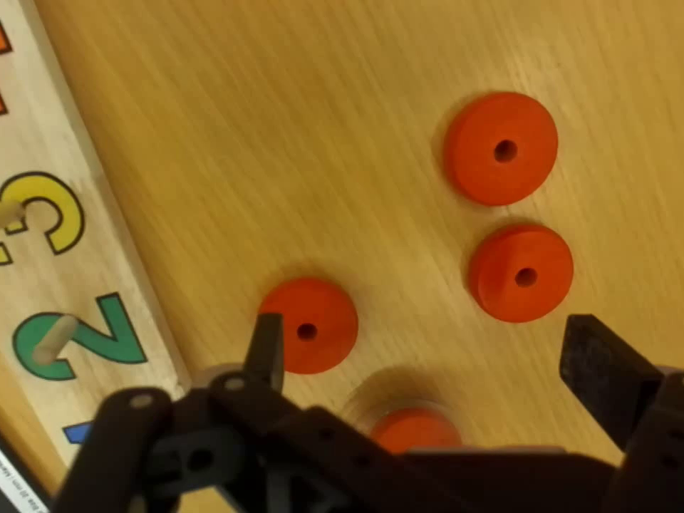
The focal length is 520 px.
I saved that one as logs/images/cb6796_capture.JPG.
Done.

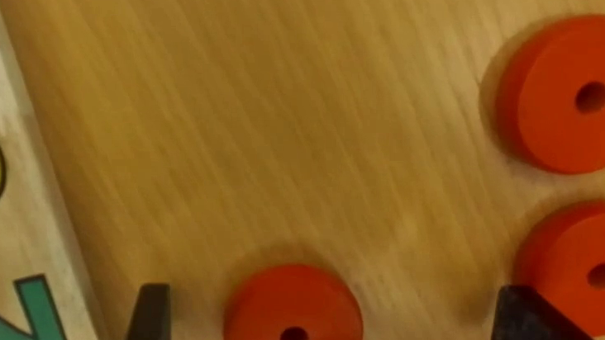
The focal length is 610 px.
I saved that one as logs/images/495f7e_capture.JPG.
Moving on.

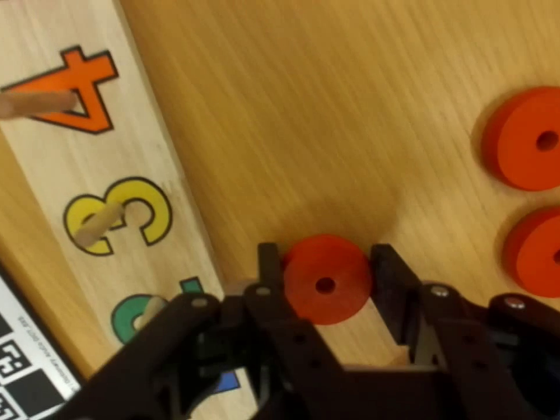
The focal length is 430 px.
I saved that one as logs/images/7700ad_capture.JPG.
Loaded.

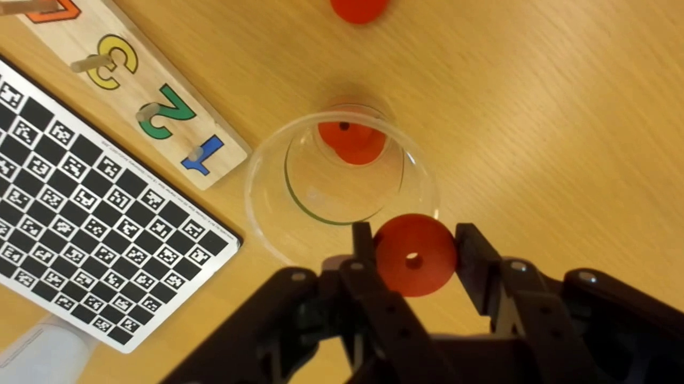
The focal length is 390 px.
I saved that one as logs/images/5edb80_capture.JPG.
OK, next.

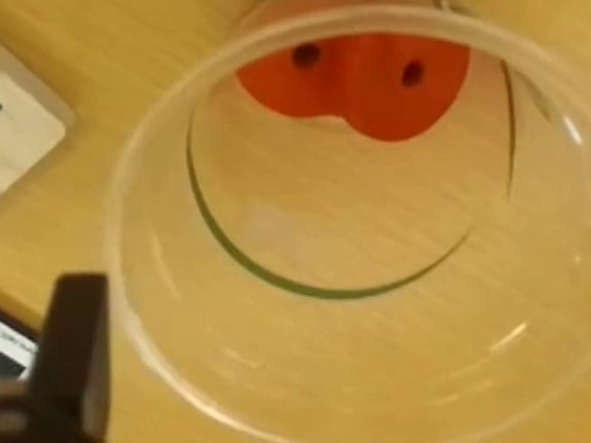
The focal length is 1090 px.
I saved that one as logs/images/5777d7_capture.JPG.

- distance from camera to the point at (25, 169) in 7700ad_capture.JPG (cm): 14.8
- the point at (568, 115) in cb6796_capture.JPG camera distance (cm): 17.6
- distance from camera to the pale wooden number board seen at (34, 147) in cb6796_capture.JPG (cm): 15.3
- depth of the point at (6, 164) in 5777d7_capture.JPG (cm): 29.8
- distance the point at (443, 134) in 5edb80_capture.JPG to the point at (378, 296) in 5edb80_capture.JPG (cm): 19.7
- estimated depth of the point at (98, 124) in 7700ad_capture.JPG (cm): 14.4
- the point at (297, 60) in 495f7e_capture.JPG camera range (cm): 14.6
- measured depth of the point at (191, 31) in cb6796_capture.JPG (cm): 15.5
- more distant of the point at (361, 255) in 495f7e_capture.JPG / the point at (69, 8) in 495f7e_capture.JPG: point at (361, 255) in 495f7e_capture.JPG
